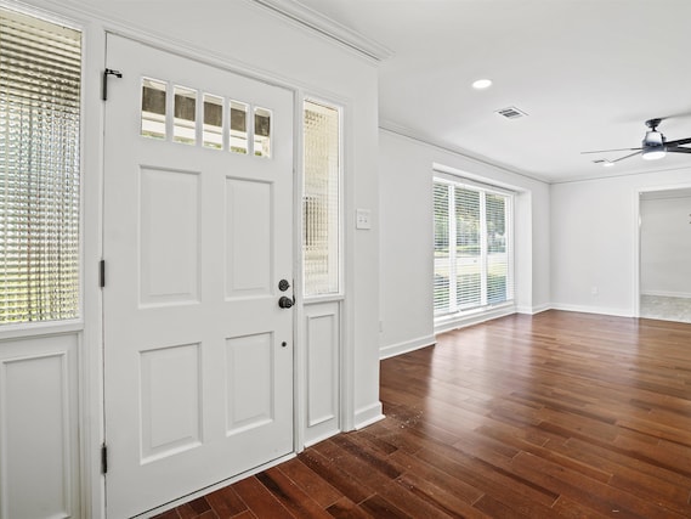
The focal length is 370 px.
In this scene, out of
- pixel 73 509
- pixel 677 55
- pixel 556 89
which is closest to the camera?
pixel 73 509

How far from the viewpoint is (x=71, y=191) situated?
160 cm

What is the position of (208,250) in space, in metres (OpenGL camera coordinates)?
(-0.71, 0.04, -1.93)

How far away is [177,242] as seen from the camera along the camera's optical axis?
1.85 m

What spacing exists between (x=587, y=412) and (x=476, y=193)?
13.7ft

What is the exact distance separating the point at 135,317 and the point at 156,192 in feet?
1.95

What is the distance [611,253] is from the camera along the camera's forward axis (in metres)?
6.93

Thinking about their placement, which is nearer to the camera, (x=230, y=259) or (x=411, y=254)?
(x=230, y=259)

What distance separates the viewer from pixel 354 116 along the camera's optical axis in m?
2.58

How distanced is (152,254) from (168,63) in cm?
93

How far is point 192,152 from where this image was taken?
188 cm

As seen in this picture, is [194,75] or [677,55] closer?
[194,75]

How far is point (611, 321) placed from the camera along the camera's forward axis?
20.7 ft

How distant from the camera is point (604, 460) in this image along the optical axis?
86.1 inches

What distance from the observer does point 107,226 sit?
166cm

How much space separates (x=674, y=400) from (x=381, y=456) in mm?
2587

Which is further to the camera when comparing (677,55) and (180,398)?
(677,55)

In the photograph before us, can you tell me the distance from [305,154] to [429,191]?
2872 millimetres

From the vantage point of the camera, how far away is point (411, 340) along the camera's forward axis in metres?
4.64

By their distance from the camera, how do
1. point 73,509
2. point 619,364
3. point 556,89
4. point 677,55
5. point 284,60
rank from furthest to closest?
point 619,364, point 556,89, point 677,55, point 284,60, point 73,509

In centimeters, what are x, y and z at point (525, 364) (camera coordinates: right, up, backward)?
(195, -113, -404)

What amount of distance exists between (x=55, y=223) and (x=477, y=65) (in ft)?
9.62

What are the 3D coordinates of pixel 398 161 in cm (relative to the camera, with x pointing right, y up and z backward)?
(65, 119, -452)
